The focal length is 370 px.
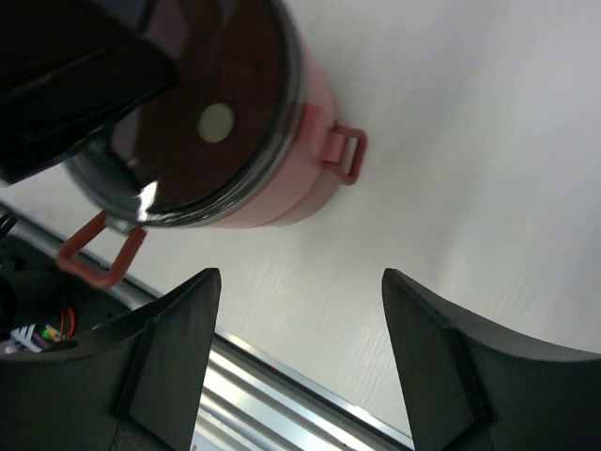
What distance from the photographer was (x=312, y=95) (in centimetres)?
18.5

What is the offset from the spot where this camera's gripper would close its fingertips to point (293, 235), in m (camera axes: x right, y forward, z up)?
(-0.009, 0.203, 0.014)

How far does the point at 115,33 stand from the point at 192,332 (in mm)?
109

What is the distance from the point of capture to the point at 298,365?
1.155 feet

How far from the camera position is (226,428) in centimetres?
37.5

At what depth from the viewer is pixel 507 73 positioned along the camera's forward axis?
29.8cm

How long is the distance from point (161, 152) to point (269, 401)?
10.75 inches

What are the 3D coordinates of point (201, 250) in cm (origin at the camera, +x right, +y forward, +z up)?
(-10.7, 38.1, -2.2)

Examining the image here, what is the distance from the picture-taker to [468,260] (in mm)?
308

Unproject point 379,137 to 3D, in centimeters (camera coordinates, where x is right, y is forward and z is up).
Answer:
(6.7, 32.8, 8.2)

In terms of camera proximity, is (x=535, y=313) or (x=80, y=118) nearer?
(x=80, y=118)

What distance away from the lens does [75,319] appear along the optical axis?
1.376ft

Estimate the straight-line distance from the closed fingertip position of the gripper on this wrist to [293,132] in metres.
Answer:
0.07

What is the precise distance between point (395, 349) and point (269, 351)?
253 mm

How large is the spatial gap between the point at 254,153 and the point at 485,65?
242 mm

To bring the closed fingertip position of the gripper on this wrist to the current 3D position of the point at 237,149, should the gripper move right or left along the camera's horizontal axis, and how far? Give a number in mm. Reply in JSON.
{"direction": "left", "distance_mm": 31}

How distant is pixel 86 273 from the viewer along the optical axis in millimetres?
182

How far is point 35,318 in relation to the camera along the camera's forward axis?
15.43 inches

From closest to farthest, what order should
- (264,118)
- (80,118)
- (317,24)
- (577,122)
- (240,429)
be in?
(80,118) → (264,118) → (577,122) → (317,24) → (240,429)

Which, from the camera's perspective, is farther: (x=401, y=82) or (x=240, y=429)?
(x=240, y=429)

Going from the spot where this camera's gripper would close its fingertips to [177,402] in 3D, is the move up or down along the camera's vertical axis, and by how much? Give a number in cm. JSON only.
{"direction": "down", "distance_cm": 2.8}

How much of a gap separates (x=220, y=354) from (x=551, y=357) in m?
0.36

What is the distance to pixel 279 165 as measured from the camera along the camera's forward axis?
177mm

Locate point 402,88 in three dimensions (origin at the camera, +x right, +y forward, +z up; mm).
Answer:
(86, 322, 124)

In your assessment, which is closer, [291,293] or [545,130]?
[545,130]

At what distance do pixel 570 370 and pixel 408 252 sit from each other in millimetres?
283

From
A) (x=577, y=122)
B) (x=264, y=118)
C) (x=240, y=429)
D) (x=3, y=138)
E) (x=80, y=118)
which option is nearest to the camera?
(x=3, y=138)
